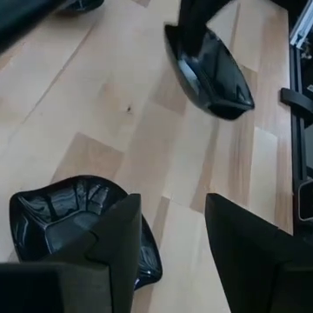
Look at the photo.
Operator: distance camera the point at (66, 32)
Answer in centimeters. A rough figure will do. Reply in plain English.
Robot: The camera sees the point at (66, 32) at a depth of 31 cm.
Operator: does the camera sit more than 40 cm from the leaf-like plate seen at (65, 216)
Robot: No.
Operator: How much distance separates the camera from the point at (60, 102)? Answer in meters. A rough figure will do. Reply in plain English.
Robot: Measured from the camera, the point at (60, 102) is 0.26 m away.
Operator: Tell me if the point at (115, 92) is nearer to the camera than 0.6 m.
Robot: Yes.
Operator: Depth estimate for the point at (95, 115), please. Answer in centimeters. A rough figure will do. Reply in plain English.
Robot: The distance from the camera to the point at (95, 115) is 27 cm.
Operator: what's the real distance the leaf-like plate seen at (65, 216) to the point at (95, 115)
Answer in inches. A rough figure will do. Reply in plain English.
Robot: Taking depth into account, the leaf-like plate seen at (65, 216) and the point at (95, 115) are 4 in apart.
